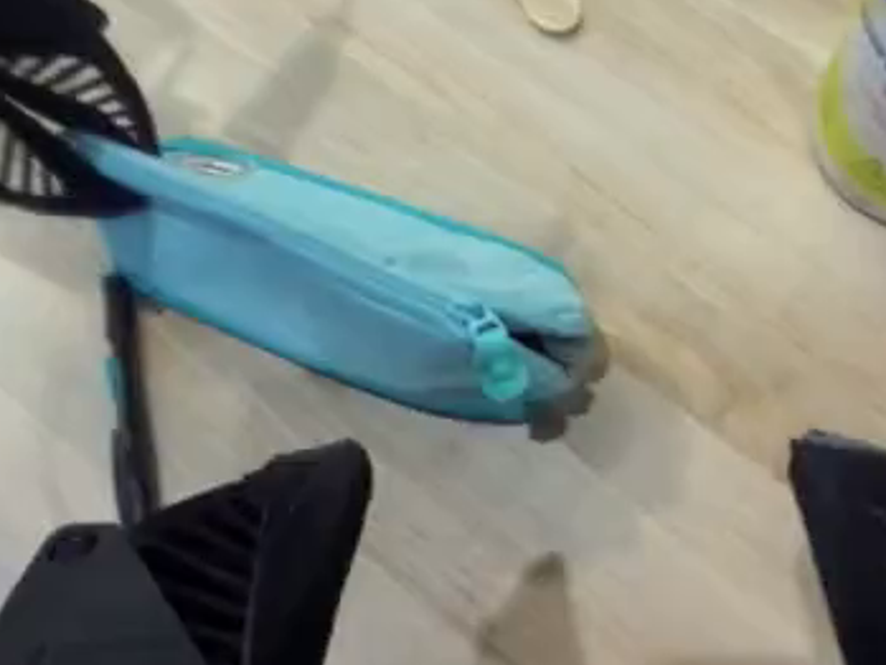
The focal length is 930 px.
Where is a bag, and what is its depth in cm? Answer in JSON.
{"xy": [425, 310], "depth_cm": 33.4}
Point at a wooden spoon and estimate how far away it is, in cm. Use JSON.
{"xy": [549, 3], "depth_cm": 47.0}
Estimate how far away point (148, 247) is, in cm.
39.4
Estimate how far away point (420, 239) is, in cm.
35.4
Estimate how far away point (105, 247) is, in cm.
41.4
